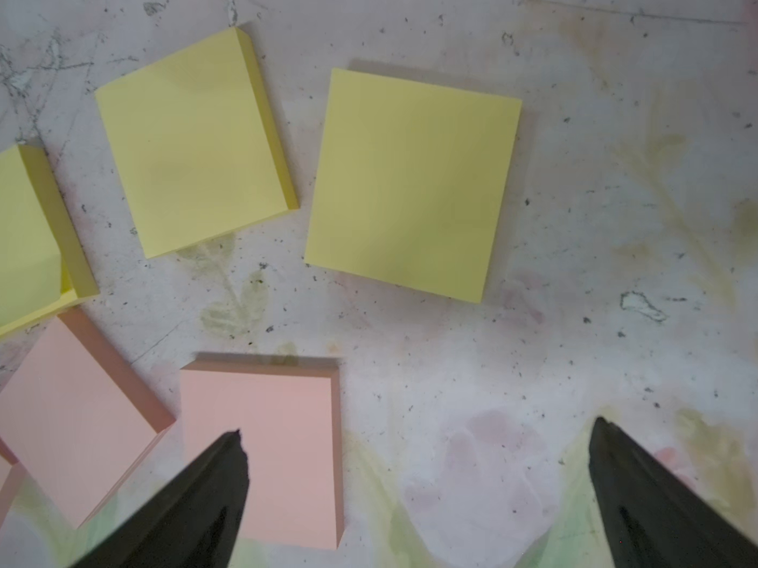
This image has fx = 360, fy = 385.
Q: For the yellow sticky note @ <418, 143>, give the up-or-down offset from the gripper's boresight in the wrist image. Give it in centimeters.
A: up: 5.6 centimetres
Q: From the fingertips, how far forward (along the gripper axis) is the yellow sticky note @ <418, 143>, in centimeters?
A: 8.5 centimetres
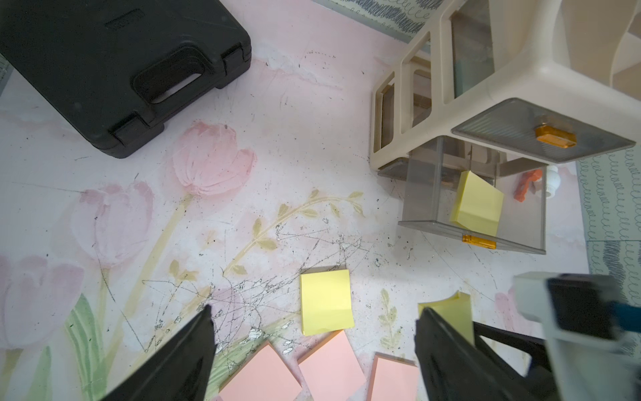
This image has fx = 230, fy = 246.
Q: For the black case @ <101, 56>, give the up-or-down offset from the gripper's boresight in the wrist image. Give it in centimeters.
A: up: 10.5 centimetres
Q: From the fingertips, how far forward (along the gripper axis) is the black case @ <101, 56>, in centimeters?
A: 22.8 centimetres
